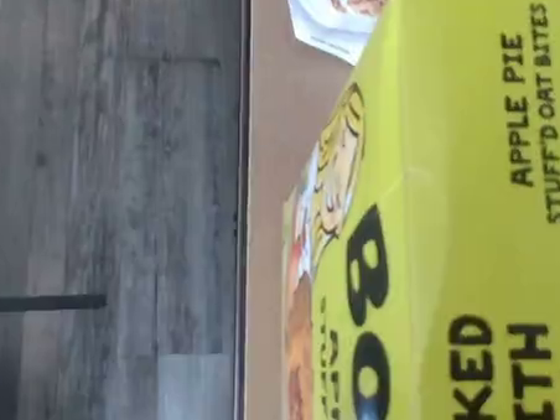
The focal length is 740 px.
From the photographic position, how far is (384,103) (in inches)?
5.45

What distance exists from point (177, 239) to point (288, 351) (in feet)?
2.608

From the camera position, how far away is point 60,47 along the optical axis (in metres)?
1.089

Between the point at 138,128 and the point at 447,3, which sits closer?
the point at 447,3

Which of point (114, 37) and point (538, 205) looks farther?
point (114, 37)

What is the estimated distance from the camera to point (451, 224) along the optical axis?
0.123 m

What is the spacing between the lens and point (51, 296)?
98.6cm

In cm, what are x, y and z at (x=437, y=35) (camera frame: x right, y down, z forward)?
(2.8, -3.1, 13.3)

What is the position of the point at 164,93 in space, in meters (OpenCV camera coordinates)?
(-0.166, -0.167, 1.081)

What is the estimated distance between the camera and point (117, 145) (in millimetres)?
1052

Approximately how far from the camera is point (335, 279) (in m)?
0.168

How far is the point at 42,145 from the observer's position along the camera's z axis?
1.044m

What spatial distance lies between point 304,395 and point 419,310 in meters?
0.087

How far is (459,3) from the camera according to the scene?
0.135 m

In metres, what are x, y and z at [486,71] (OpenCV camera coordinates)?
(0.036, -0.024, 0.131)

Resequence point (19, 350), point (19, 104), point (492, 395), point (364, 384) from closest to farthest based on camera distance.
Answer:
point (492, 395)
point (364, 384)
point (19, 350)
point (19, 104)

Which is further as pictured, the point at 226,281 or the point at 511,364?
the point at 226,281

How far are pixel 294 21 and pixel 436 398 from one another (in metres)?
0.208

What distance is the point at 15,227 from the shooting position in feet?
3.311

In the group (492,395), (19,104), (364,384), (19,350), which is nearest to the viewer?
(492,395)

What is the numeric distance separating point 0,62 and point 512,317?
42.26 inches

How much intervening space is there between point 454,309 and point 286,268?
0.135 meters

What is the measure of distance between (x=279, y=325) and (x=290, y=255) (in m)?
0.035
